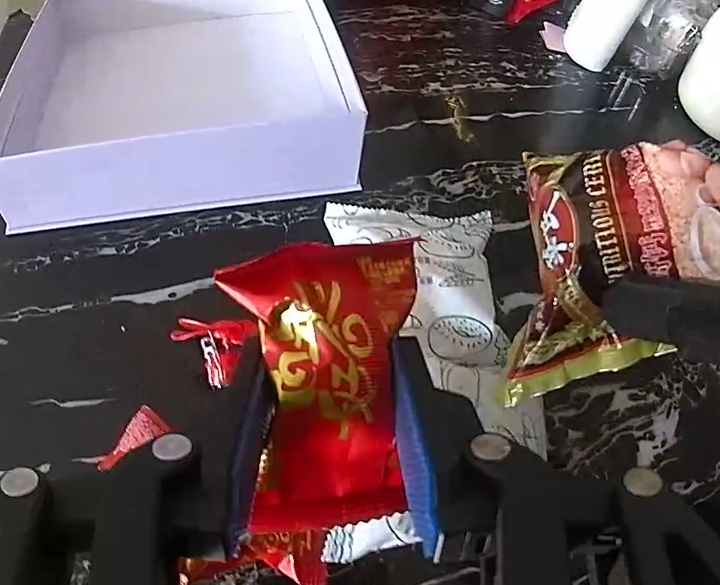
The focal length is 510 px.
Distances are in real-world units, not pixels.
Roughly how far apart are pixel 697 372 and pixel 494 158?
20.0cm

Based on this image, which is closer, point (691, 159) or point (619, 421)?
point (691, 159)

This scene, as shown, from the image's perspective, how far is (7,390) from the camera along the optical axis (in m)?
0.214

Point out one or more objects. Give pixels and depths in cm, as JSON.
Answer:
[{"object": "red packet", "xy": [326, 362], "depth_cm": 10.9}, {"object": "open white box", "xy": [173, 97], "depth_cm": 33.2}, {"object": "black marble table", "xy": [80, 279], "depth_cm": 25.3}]

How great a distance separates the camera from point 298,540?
17.3cm

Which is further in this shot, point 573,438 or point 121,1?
point 121,1

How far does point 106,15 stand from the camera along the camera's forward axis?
354 mm

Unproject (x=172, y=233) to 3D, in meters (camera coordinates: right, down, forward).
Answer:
(-0.107, -0.032, 0.276)

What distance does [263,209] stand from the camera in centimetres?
29.2

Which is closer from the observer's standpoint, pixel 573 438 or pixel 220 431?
pixel 220 431

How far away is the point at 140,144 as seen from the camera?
234 mm

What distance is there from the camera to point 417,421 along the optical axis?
9.3 cm

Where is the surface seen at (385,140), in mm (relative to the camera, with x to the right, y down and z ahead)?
(18, -103, 334)

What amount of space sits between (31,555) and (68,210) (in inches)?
10.00

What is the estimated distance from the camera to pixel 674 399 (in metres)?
0.252

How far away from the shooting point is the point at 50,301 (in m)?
0.244

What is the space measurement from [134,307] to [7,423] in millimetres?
95

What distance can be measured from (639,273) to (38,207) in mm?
292
